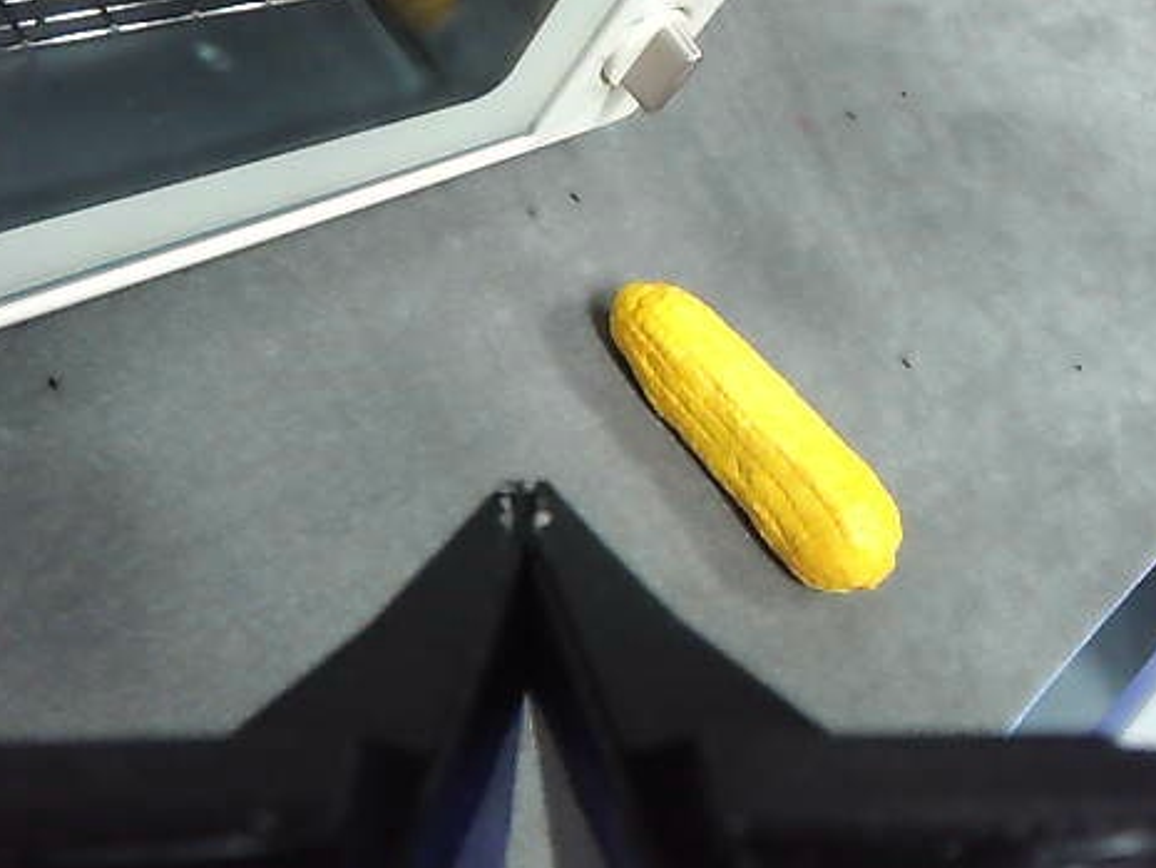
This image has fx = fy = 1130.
**Question:** Tell me the width of the corn in the real world. Use centimetres. A rough figure will do. Number only.
**Answer:** 4

**Question:** Taking depth into account, what's the distance between the oven door near (133, 93) and the corn near (754, 431)? Use centimetres. A rough figure will do. Number only.
**Answer:** 23

**Question:** How long is the corn please? Use centimetres. A rough figure will do. Number only.
**Answer:** 14

**Question:** From this vantage point, how far off is the corn? Use centimetres. A rough figure will do. Number only.
**Answer:** 40

